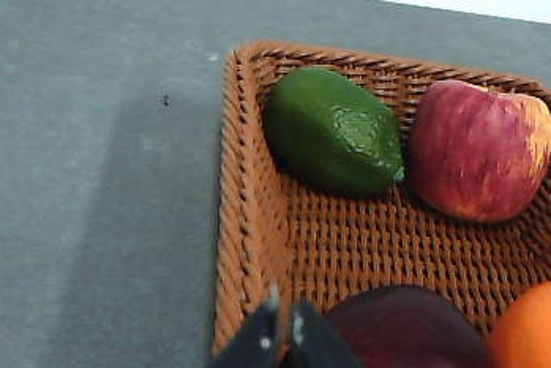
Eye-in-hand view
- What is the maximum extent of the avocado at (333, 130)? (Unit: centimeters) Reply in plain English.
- A ruler laid along the avocado at (333, 130) would read about 8 cm.
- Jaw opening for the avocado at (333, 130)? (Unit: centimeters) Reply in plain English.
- The physical width of the avocado at (333, 130) comes out to 6 cm.
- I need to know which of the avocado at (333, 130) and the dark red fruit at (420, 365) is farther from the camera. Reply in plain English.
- Between the avocado at (333, 130) and the dark red fruit at (420, 365), the more distant from the lens is the avocado.
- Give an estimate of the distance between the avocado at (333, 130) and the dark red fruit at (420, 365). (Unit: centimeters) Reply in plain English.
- Measured point to point, the avocado at (333, 130) and the dark red fruit at (420, 365) are 17 cm apart.
